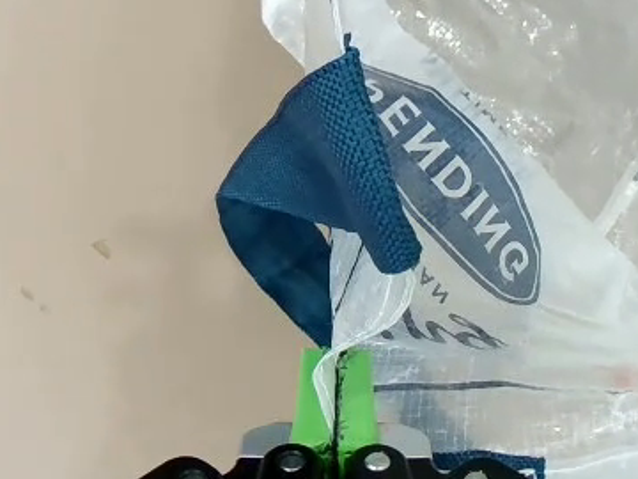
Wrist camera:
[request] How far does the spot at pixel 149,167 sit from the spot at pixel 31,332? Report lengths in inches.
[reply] 5.2 in
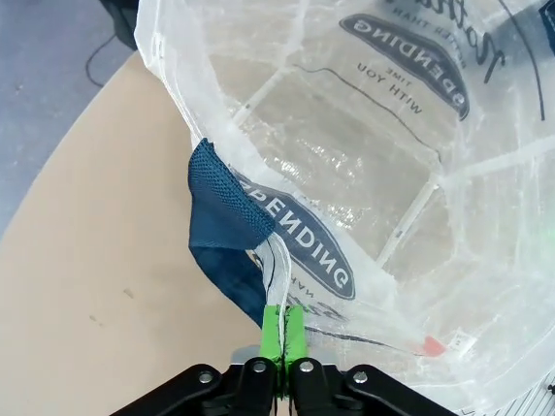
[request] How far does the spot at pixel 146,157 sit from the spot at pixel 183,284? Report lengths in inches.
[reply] 5.9 in
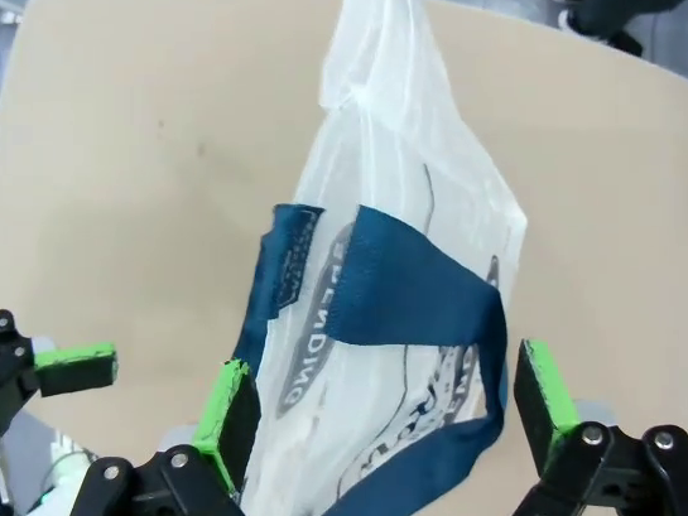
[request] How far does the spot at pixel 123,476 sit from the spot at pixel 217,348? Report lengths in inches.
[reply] 15.0 in
